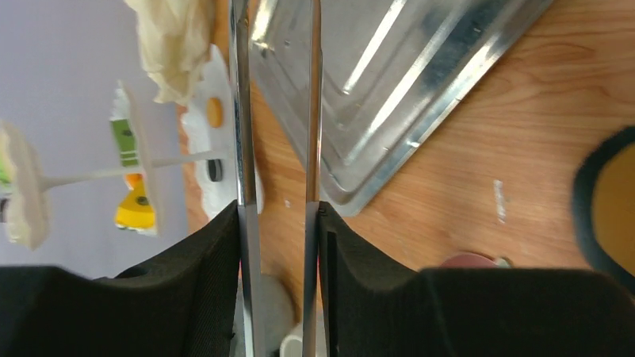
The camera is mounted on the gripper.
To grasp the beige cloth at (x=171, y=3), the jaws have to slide left.
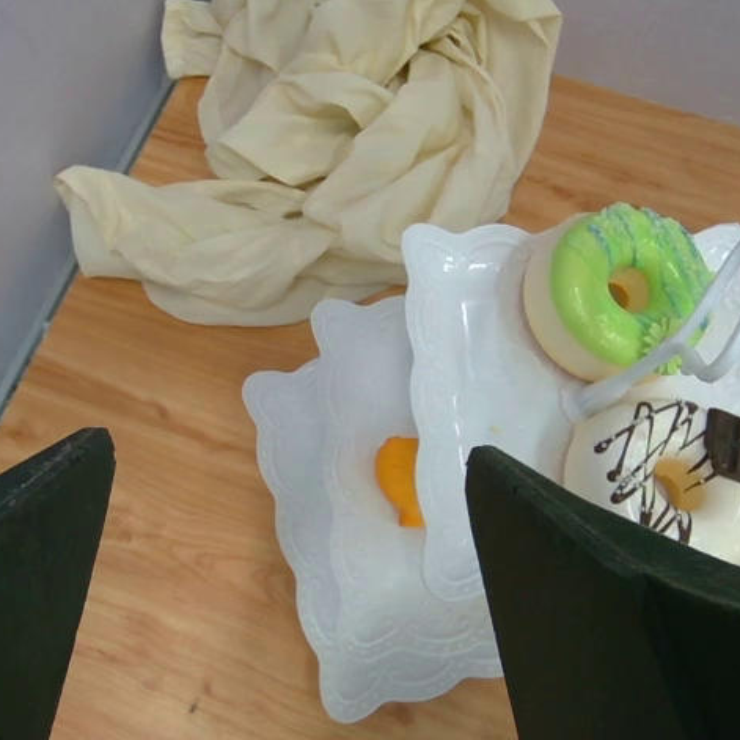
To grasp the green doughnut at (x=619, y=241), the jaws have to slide right.
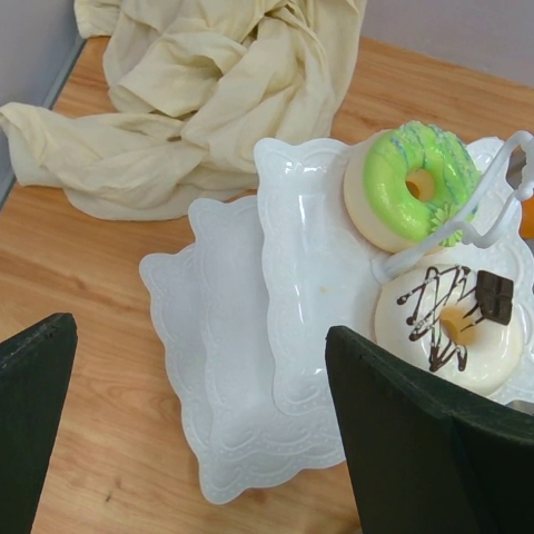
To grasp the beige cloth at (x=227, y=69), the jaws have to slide right.
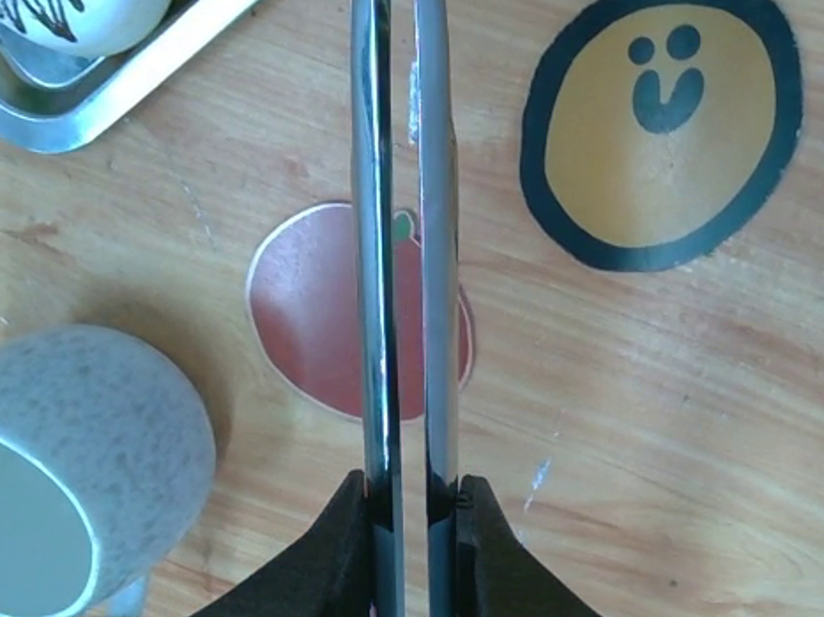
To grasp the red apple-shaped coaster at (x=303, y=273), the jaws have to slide left.
